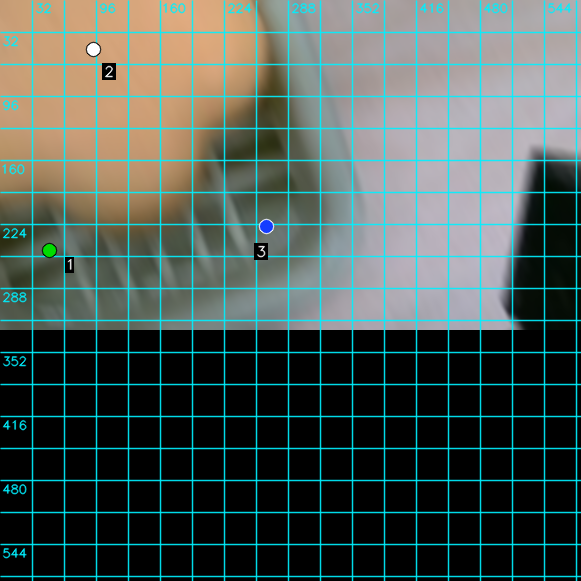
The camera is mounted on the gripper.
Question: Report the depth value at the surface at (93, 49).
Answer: 12.9 cm

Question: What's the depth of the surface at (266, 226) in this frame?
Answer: 16.0 cm

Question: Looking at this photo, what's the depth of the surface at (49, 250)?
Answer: 15.2 cm

